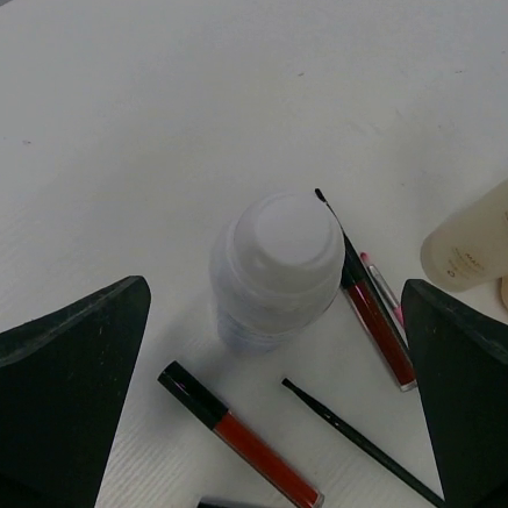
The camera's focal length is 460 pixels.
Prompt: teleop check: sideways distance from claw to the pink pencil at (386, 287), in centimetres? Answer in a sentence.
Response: The lateral shift required before the jaws line up with the pink pencil at (386, 287) is 6.1 centimetres to the right.

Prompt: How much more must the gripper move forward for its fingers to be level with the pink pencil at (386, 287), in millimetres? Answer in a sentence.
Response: The approach-axis offset between the TCP and the pink pencil at (386, 287) is 66 millimetres.

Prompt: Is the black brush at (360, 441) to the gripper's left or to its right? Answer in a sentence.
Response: Measured against the claw, the black brush at (360, 441) lies right.

